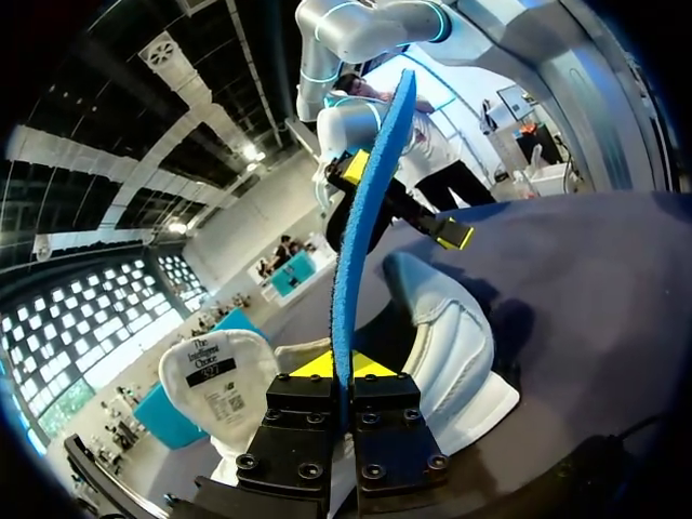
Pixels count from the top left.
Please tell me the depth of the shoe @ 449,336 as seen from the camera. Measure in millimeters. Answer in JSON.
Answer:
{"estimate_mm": 100}
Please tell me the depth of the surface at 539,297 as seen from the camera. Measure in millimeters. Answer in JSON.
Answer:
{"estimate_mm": 147}
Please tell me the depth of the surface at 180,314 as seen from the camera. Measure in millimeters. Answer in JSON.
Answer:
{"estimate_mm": 6132}
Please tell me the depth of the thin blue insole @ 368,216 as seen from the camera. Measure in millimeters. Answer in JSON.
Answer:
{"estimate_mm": 92}
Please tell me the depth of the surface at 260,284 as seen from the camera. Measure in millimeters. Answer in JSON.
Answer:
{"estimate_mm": 6367}
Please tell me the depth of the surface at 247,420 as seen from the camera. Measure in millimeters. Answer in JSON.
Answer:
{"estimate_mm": 115}
